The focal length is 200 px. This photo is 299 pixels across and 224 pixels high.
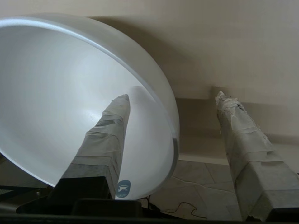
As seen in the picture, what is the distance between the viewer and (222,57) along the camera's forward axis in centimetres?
13.2

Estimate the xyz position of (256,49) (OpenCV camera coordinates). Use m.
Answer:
(0.067, -0.039, 0.122)

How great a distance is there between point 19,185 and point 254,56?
563mm

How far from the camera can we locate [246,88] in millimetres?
139

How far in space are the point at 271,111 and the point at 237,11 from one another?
0.076 metres

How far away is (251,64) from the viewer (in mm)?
128

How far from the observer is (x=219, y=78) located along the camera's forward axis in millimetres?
141

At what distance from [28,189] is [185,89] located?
485 millimetres

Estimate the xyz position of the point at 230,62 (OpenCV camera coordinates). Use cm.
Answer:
(5.5, -3.3, 13.2)

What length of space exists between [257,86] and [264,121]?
33 millimetres

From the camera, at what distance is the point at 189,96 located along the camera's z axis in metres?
0.158

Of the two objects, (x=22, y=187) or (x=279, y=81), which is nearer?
(x=279, y=81)

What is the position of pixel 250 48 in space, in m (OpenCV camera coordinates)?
(0.063, -0.040, 0.123)

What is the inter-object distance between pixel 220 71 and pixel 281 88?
0.042 m

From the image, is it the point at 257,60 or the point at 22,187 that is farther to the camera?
the point at 22,187

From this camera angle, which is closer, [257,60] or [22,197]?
[257,60]

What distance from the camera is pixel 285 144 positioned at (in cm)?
15.9

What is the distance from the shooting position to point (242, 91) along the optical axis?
0.465 feet

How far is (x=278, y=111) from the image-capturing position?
0.142 meters

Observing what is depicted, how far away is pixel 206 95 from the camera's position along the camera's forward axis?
153mm
